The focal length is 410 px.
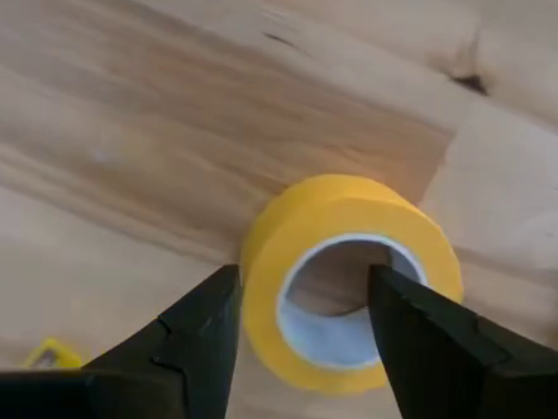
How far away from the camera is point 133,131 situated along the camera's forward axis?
0.373 ft

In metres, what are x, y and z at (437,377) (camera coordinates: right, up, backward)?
(0.028, -0.030, -0.072)

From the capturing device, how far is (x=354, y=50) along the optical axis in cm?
11.3

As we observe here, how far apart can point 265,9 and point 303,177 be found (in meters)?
0.05

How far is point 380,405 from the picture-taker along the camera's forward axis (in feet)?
0.51

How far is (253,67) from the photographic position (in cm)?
11.2

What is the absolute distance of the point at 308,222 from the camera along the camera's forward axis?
0.10 metres

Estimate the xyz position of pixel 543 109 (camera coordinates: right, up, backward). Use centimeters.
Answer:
(8.0, 3.0, -12.5)

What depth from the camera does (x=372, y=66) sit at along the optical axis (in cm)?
11.5

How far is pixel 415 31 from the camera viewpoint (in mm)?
114

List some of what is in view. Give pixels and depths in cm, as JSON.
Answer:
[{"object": "yellow tape roll", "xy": [349, 284], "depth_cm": 13.6}]

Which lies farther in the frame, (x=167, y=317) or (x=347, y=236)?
(x=347, y=236)

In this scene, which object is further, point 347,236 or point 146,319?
point 146,319

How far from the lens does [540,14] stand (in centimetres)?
11.6

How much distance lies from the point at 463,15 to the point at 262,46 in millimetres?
56

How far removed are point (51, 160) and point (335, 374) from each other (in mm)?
101

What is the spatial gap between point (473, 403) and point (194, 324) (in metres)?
0.05
